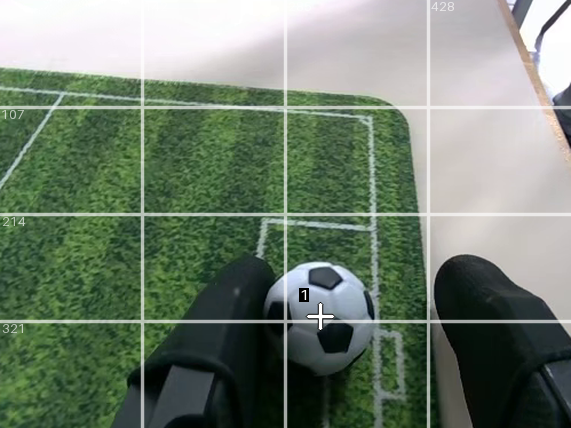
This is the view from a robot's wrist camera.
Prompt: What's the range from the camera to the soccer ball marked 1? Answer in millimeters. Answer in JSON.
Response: {"value_mm": 86}

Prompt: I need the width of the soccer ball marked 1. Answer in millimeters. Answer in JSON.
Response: {"value_mm": 22}

